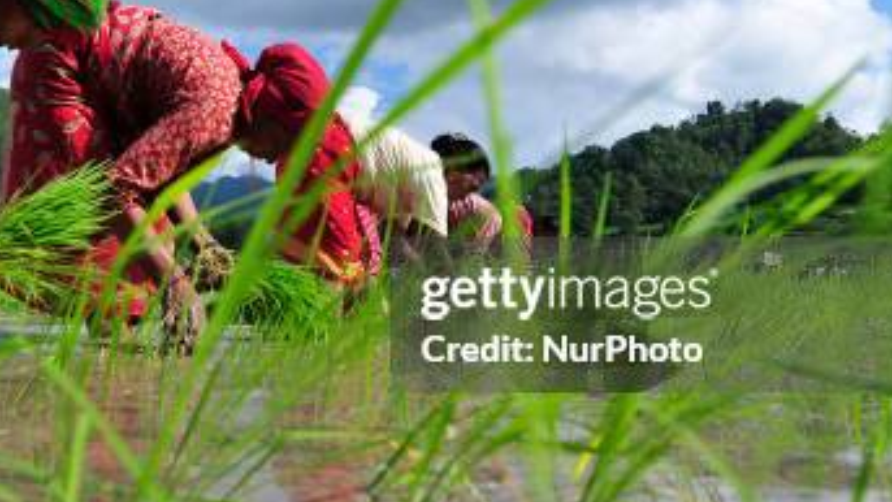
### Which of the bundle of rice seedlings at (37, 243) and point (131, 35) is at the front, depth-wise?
The nearer one is the bundle of rice seedlings at (37, 243).

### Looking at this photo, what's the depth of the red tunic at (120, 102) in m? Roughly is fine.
About 2.8 m from the camera.

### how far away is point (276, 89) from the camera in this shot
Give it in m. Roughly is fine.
3.0 m, roughly.

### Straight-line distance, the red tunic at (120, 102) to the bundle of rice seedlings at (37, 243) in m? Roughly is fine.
Estimated: 0.6 m.

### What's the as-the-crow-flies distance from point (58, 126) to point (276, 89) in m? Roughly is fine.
They're about 0.5 m apart.

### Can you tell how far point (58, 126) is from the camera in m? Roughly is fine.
Roughly 2.8 m.

